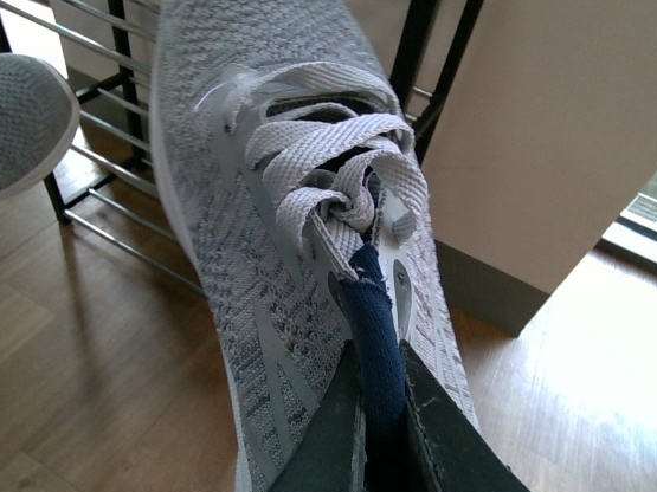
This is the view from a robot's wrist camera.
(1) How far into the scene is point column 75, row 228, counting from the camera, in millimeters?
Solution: Somewhere near 771 millimeters.
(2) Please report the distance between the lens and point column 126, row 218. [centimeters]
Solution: Roughly 79.9 centimeters from the viewpoint.
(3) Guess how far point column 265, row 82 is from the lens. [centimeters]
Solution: It's about 12.7 centimeters away.
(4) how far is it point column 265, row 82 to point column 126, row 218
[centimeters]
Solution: Estimated: 74.5 centimeters.
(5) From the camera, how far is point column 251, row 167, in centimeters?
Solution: Depth: 11.4 centimeters.
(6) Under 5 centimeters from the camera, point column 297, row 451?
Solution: No.
